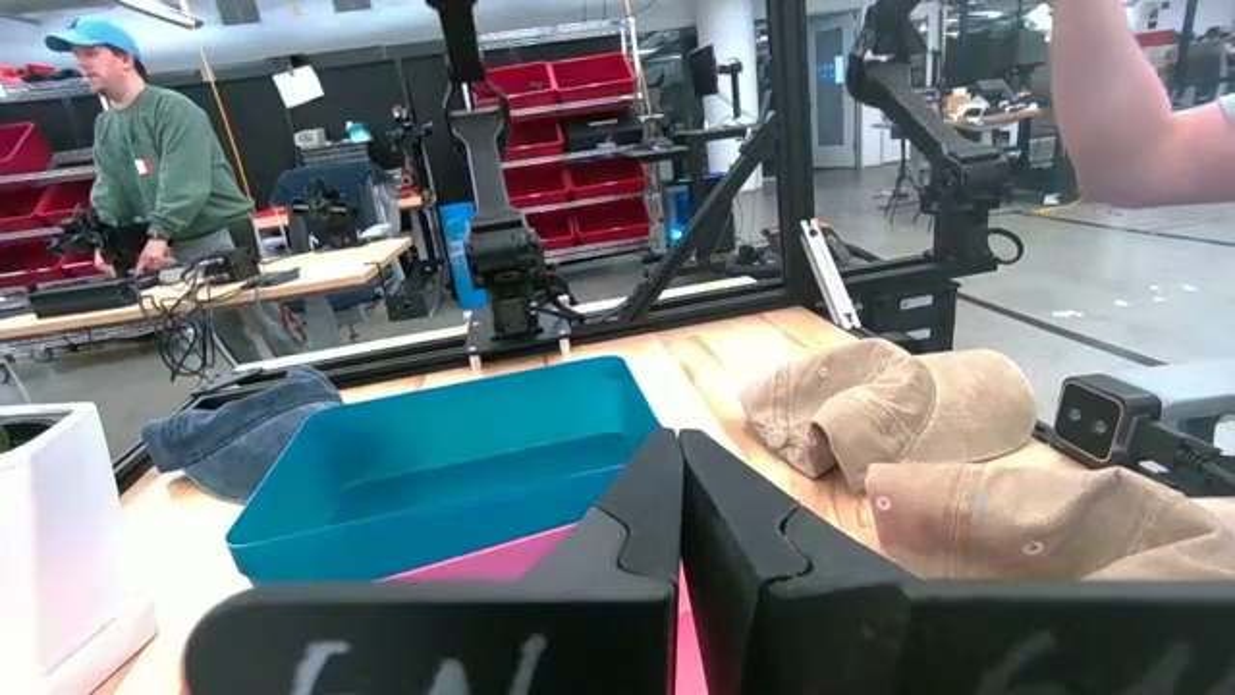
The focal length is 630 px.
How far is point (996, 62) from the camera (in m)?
3.797
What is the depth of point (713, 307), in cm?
78.3
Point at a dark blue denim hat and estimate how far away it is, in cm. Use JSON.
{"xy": [220, 444], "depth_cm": 55.2}
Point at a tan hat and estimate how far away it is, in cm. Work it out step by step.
Position in the image: (859, 406)
Edges: (760, 438), (1023, 376)
Span in pixels = sqrt((1023 - 760)**2 + (438 - 376)**2) = 270 px
Physical span ~ 18.1 cm
Distance from the camera = focal length * physical span / span in pixels = 630 * 18.1 / 270 = 42.2 cm
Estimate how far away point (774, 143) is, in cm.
74.1
